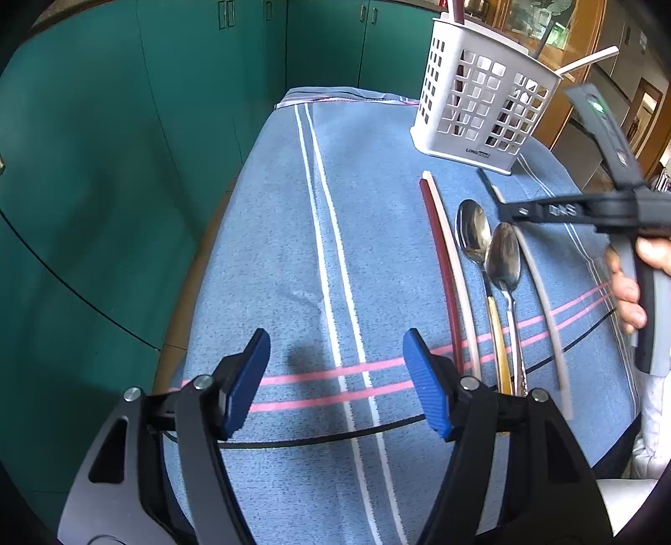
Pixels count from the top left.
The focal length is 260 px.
### How far does the white slotted utensil holder at <482, 97> sit from pixel <407, 144> in centimetres? No need to be exact. Tell me briefly. If something is missing from the image, reply "None".
Just about 11cm.

### How far does pixel <531, 140> lie from the point of view of this shot in centimetres? No need to be exact. Tell me briefly.
34cm from the camera.

### I want to know how far the blue striped cloth at <294, 252> is from the camera. Give it in centimetres. No need to be exact. Tell me briefly. If something is missing from the image, reply "None".
Looks like 17cm.

### Of the red chopstick at <445, 268> and pixel <123, 246>, which is a longer way from the camera? Tell me briefly. If something is missing from the image, reply "None".
I think pixel <123, 246>.

